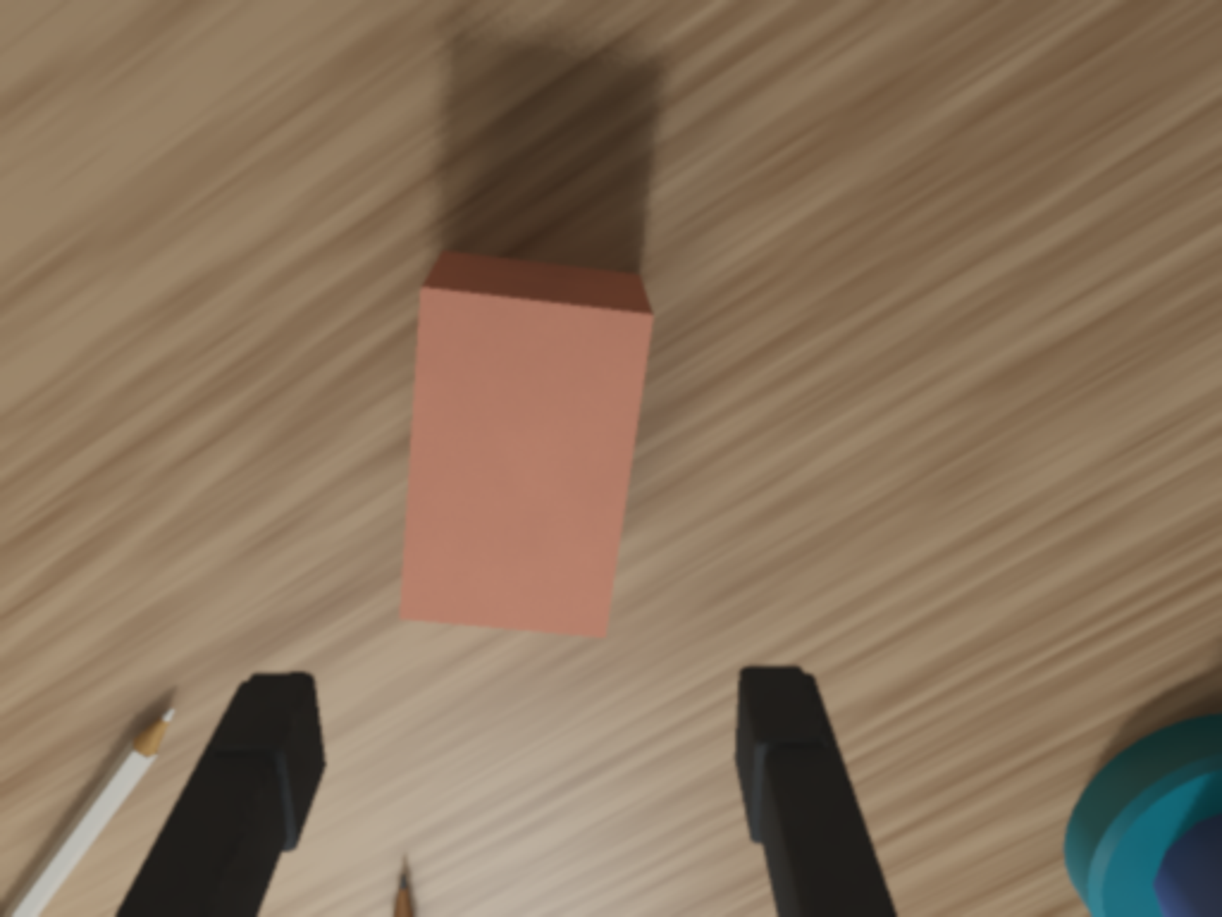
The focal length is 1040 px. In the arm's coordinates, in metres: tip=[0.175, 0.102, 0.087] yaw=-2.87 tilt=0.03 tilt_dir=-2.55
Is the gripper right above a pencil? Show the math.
Pencil: at (89, 820)
Going straight down, the gripper lands at: (541, 471)
Error right in the image ≈ -0.139 m
Error up in the image ≈ -0.123 m
Image right, in the arm's axes = (cos(yaw), sin(yaw)) = (cos(-2.87), sin(-2.87)) = (-0.963, -0.268)
Image up, in the arm's axes = (-sin(yaw), cos(yaw)) = (0.268, -0.963)
Move = error right × image right + error up × image up = -0.139 × (-0.963, -0.268) + (-0.123) × (0.268, -0.963) = (0.101, 0.156) m
Goal = tip + move = (0.175, 0.102) + (0.101, 0.156) = (0.276, 0.258) m
Distance to move = √(0.101² + 0.156²) = 0.186 m
Lined up (within 0.02 m)? 0.186 ≥ 0.02, so no
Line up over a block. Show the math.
Block: at (521, 442)
Going straight down, the gripper lands at: (541, 471)
Error right in the image ≈ -0.004 m
Error up in the image ≈ 0.007 m
Image right, in the arm's axes = (cos(yaw), sin(yaw)) = (cos(-2.87), sin(-2.87)) = (-0.963, -0.268)
Image up, in the arm's axes = (-sin(yaw), cos(yaw)) = (0.268, -0.963)
Move = error right × image right + error up × image up = -0.004 × (-0.963, -0.268) + 0.007 × (0.268, -0.963) = (0.006, -0.006) m
Goal = tip + move = (0.175, 0.102) + (0.006, -0.006) = (0.181, 0.096) m
Distance to move = √(0.006² + (-0.006)²) = 0.008 m
Lined up before the move (within 0.02 m)? 0.008 < 0.02, so yes
